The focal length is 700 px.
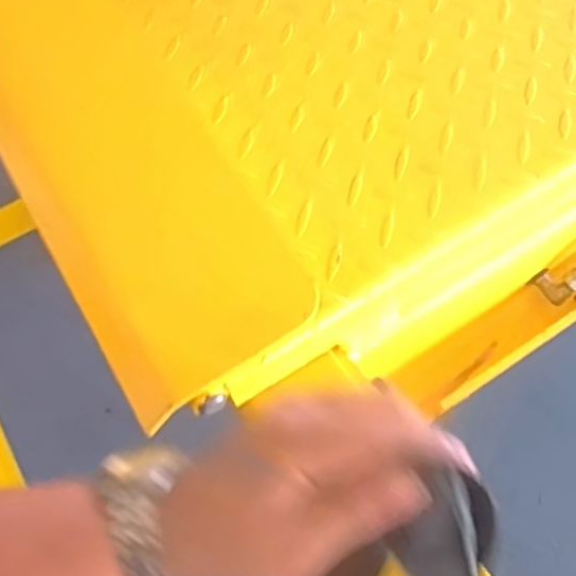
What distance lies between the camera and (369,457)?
294mm

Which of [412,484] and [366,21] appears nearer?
[412,484]

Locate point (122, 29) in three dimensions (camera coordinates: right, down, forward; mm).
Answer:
(-140, -219, 595)

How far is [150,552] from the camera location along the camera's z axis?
1.065 feet

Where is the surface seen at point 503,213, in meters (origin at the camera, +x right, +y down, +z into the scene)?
(0.161, -0.056, 0.509)

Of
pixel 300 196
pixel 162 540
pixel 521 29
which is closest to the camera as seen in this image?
pixel 162 540

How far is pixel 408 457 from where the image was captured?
0.951 ft

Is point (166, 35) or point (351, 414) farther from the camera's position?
point (166, 35)

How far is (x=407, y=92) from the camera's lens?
1.808ft

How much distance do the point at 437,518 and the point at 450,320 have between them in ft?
0.973

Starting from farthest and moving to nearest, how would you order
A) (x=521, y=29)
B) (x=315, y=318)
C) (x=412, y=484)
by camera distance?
(x=521, y=29)
(x=315, y=318)
(x=412, y=484)

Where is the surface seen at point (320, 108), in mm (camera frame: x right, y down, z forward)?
(26, -143, 550)

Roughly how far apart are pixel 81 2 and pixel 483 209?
0.387 m

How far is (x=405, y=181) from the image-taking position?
0.518m

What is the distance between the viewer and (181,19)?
23.81 inches

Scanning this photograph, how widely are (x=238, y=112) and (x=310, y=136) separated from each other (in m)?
0.062

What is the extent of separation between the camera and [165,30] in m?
0.598

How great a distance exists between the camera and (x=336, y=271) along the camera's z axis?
486 mm

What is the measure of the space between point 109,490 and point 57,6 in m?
0.441

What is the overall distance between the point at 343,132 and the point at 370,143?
0.023 metres

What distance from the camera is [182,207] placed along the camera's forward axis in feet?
1.696

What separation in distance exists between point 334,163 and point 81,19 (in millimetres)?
259
